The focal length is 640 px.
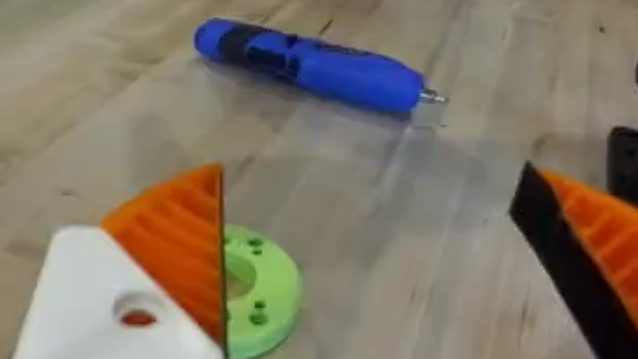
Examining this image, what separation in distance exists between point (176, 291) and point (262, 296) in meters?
0.240

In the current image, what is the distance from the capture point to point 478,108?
611 millimetres

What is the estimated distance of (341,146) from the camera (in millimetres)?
518

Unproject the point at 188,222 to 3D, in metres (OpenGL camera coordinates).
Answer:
(-0.027, -0.009, -0.133)

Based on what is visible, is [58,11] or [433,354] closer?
[433,354]

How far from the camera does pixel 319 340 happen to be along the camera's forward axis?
1.187 feet

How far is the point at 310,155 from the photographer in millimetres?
500

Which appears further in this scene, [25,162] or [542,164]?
[542,164]

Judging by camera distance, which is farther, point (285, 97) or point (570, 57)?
point (570, 57)

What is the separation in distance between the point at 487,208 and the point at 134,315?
41.5 cm

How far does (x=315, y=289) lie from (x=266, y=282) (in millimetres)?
45

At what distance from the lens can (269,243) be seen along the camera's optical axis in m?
0.380

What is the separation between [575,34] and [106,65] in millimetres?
555

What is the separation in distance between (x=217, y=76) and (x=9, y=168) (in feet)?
0.695

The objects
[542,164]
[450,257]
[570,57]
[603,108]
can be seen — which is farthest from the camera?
[570,57]

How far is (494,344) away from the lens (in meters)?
0.390

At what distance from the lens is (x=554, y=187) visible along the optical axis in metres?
0.164

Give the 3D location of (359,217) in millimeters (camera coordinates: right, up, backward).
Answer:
(27, -26, -456)

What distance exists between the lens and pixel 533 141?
1.911 feet

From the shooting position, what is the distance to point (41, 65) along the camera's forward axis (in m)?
0.523

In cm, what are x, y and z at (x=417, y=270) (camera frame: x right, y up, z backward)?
(6.1, -5.8, -42.7)

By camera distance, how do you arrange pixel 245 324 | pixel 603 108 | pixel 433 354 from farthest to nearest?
pixel 603 108, pixel 433 354, pixel 245 324

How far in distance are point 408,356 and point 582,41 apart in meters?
0.551
